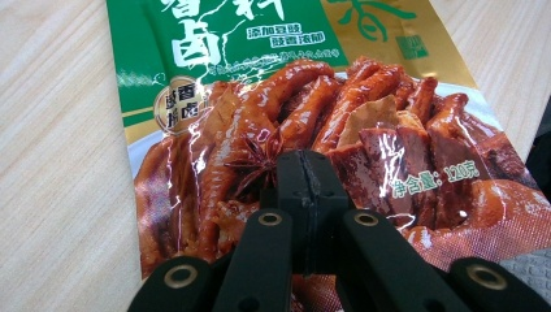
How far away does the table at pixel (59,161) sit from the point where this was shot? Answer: 5 inches
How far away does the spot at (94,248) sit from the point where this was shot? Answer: 4 inches
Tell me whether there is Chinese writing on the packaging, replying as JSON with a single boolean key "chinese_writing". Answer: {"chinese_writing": true}
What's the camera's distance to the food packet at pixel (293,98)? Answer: 5 inches
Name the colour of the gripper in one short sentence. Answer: The gripper is black.
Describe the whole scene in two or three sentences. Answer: A food packet with Chinese writing and a picture of glossy braised meat lies on a pale wood-grain surface. A black gripper with round metal fasteners reaches in from the bottom of the view, in front of the packet. Part of a dark object and a grey surface can be seen at the right edge.
